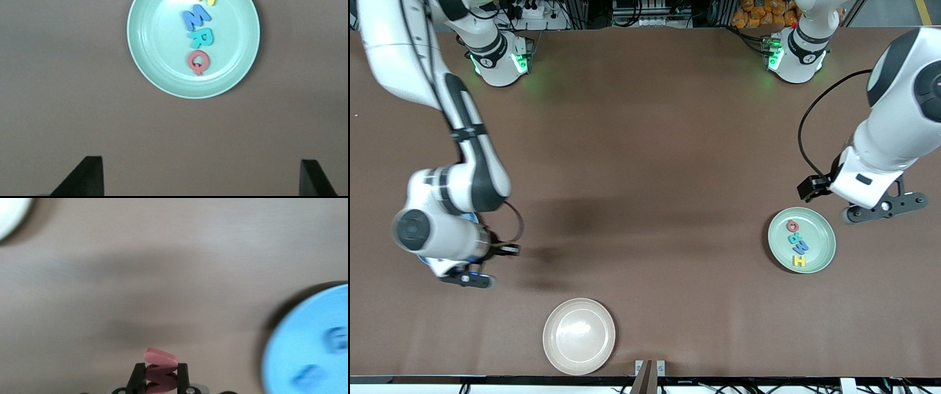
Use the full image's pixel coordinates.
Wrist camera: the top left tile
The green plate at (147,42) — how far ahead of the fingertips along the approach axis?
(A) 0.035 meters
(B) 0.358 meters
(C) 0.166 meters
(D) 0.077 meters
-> B
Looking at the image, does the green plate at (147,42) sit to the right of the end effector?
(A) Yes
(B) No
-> B
